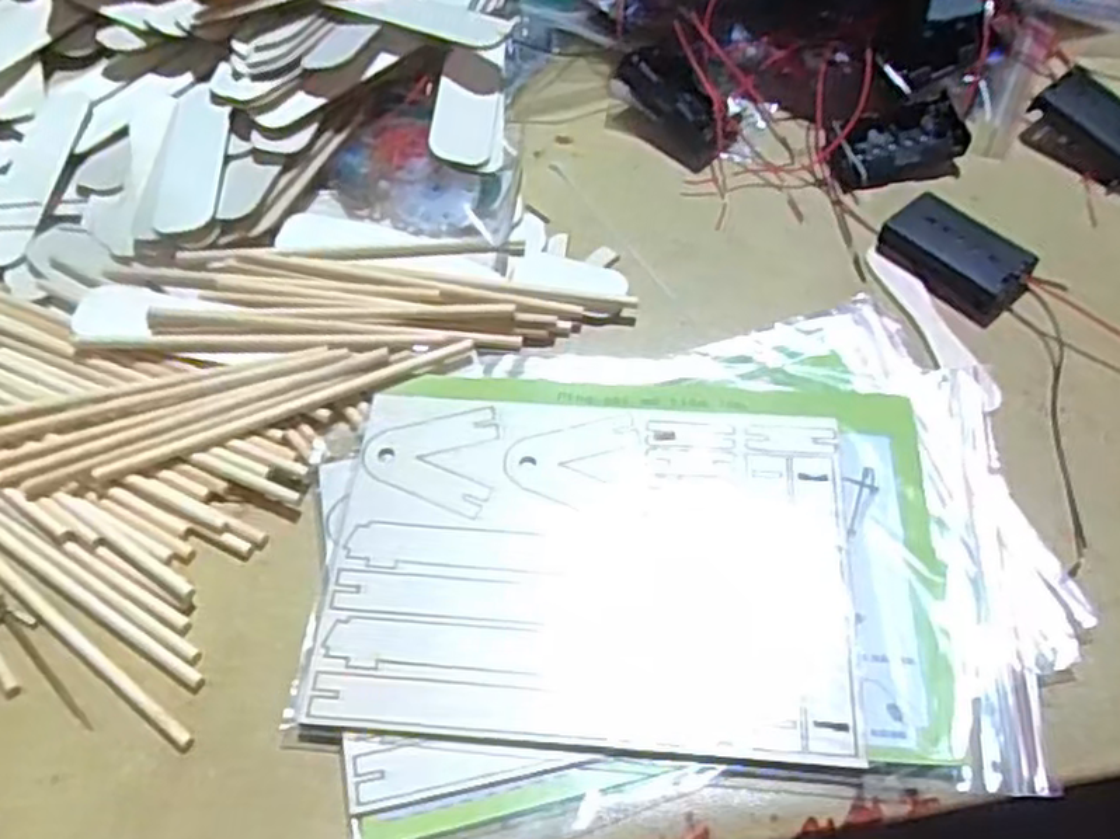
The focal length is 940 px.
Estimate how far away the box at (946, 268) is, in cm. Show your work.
Opposite edges: (892, 214), (1019, 298)
Physical span ≈ 6.6 cm
Span in pixels = √((1019 - 892)² + (298 - 214)²) = 152 px
Depth = focal length × physical span / span in pixels = 940 × 6.6 / 152 = 40.8 cm
